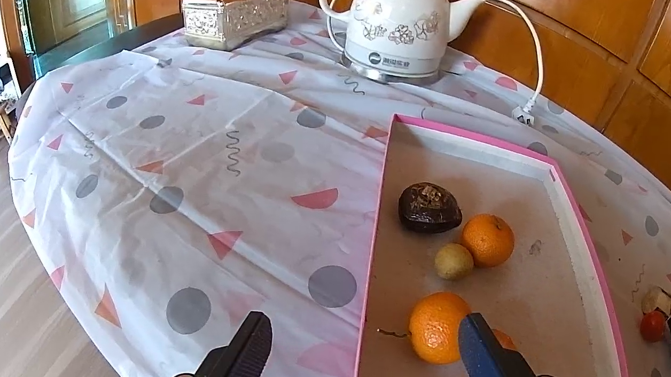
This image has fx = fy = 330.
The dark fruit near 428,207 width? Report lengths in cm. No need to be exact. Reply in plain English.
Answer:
The real-world width of the dark fruit near 428,207 is close to 5 cm.
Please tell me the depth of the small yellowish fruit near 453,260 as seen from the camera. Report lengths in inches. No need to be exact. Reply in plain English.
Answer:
Relative to the camera, the small yellowish fruit near 453,260 sits at a depth of 8 in.
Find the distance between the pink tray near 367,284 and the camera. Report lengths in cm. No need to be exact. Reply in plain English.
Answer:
From the lens, the pink tray near 367,284 is about 18 cm away.
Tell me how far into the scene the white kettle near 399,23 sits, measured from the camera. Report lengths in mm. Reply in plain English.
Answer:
The white kettle near 399,23 is at a depth of 358 mm.
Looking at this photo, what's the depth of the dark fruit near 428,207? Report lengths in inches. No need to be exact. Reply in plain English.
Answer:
The depth of the dark fruit near 428,207 is 9 in.
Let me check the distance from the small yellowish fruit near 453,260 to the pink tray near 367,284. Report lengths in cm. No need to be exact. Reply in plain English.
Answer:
A string stretched from the small yellowish fruit near 453,260 to the pink tray near 367,284 would measure 6 cm.
